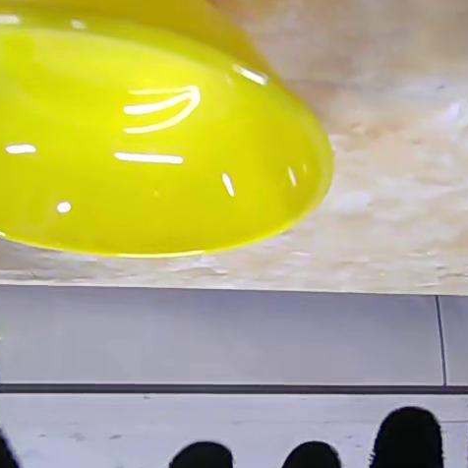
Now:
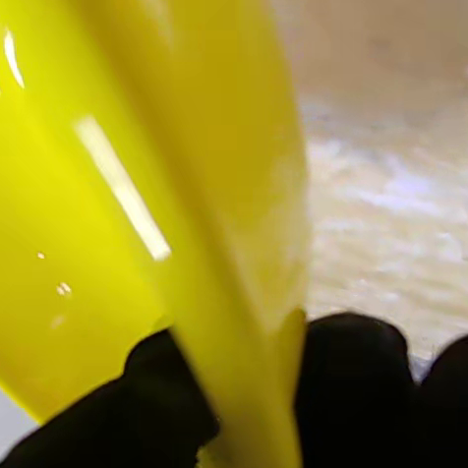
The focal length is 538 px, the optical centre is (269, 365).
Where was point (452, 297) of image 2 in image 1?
out of view
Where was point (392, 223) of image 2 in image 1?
out of view
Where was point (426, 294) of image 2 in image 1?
out of view
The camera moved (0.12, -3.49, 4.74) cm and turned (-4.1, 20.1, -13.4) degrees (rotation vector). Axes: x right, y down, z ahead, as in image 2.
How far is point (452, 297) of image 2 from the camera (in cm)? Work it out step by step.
Same point in image 1: out of view, so can't triangulate
Depth by eye ≈ 30.6 cm
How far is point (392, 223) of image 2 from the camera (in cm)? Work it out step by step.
Same point in image 1: out of view, so can't triangulate
Depth by eye ≈ 21.9 cm
